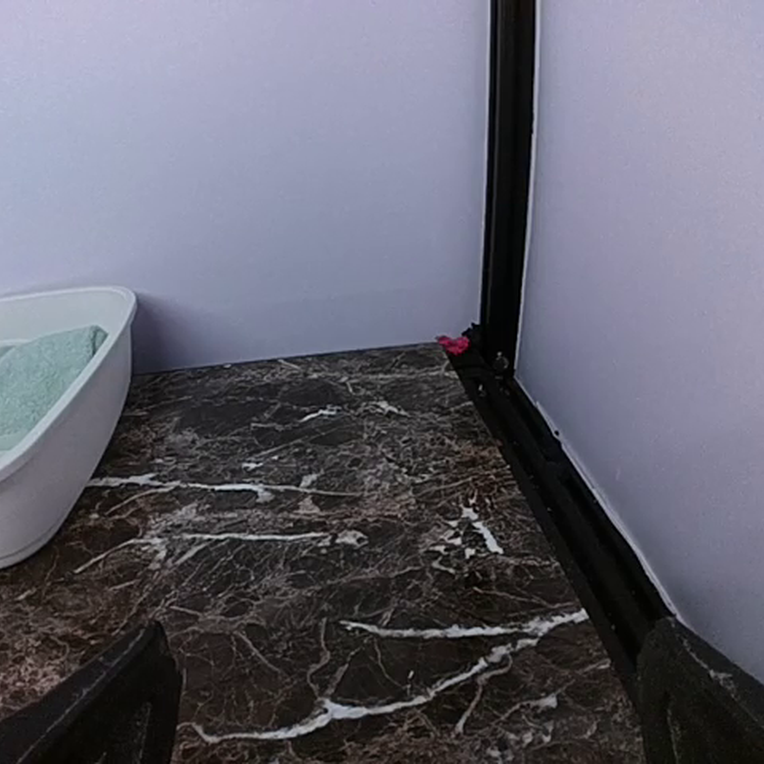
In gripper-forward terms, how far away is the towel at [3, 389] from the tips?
23.7 centimeters.
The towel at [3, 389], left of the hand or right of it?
Left.
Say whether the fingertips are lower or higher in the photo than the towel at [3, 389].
Lower.
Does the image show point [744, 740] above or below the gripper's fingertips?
Below.
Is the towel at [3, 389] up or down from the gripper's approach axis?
Down.
